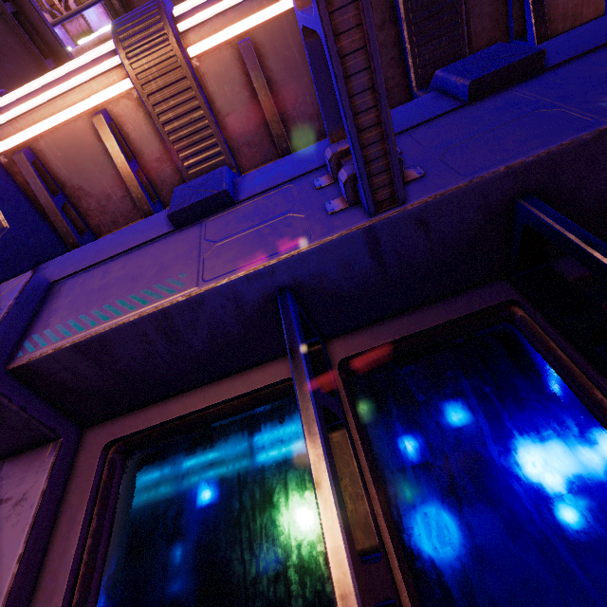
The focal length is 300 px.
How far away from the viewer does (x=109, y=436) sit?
175 centimetres

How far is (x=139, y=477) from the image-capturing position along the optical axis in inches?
68.1

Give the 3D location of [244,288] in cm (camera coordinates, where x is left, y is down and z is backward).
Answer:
(28, -7, -146)

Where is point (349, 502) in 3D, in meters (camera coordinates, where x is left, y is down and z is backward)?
(-0.17, 0.73, -1.12)

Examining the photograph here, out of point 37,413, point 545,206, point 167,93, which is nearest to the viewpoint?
point 545,206

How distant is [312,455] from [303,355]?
1.22 ft

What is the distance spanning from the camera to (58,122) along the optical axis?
2.21 metres

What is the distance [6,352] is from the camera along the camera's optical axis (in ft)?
5.24

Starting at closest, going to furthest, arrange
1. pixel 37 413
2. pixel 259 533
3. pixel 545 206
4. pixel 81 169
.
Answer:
pixel 545 206
pixel 259 533
pixel 37 413
pixel 81 169

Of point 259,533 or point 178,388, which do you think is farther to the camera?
point 178,388

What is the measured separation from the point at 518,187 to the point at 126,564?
2528 millimetres

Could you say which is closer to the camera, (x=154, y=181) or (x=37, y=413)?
(x=37, y=413)

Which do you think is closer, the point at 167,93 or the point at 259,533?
the point at 259,533

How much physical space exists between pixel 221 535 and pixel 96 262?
68.7 inches

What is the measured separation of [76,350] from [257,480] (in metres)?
1.13

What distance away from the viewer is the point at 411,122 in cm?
176

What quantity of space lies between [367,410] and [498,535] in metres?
0.66

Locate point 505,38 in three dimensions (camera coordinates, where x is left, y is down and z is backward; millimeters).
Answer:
(-1450, -1907, -2184)

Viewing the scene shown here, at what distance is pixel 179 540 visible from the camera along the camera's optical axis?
1.46m

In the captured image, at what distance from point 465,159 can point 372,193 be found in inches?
19.3

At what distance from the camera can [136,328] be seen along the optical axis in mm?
1516

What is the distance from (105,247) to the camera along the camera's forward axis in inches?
81.4

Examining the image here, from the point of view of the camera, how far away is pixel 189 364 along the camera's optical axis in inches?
65.7
